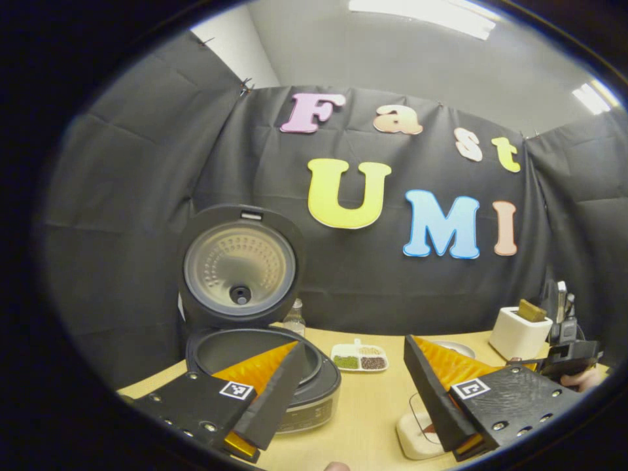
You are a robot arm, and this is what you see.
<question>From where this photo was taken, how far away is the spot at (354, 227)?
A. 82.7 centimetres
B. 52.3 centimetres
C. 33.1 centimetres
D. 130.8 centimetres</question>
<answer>A</answer>
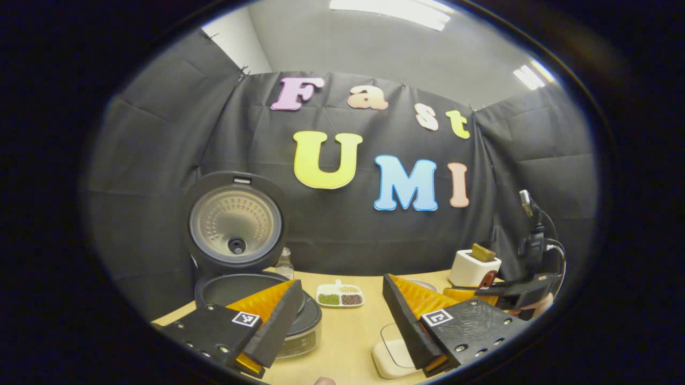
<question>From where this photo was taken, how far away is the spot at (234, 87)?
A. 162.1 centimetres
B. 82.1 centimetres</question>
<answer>B</answer>
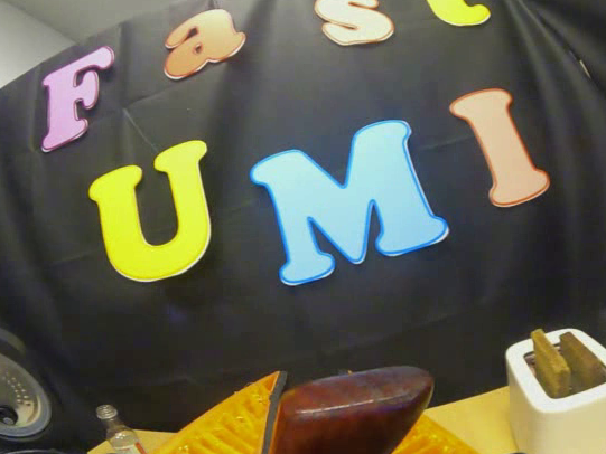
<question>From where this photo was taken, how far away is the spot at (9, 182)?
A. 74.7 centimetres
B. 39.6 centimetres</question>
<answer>A</answer>
